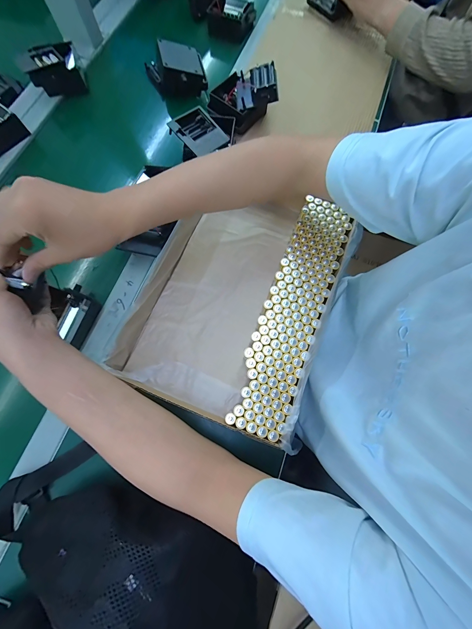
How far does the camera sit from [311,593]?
193mm

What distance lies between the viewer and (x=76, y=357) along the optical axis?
295 millimetres

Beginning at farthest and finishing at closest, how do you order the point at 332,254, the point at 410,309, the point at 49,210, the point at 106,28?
the point at 106,28
the point at 332,254
the point at 410,309
the point at 49,210

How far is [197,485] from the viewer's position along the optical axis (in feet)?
0.891

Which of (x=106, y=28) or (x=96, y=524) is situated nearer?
(x=96, y=524)

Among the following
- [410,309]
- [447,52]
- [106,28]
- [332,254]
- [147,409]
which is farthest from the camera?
[106,28]

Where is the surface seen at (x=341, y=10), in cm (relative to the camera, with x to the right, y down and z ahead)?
(24.4, -70.0, 58.5)

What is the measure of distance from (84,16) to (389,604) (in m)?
0.999

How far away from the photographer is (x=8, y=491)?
32.6 centimetres

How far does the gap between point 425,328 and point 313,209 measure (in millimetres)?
252

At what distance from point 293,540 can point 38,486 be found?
1.061 ft

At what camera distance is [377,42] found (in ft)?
1.972

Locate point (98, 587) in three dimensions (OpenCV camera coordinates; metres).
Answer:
(-0.130, 0.259, 0.242)

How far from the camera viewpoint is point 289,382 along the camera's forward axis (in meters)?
0.332

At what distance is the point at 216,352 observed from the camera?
38.9 cm

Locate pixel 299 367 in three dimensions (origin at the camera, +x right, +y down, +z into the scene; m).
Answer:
(0.085, 0.071, 0.337)

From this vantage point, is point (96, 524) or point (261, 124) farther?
point (261, 124)

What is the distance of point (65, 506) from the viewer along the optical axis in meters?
0.308

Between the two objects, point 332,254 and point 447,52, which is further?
point 447,52

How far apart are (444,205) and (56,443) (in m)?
0.539

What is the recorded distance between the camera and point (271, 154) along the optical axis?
1.036 ft

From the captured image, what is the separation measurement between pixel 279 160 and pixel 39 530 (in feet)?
1.760

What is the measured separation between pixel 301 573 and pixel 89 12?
0.981m
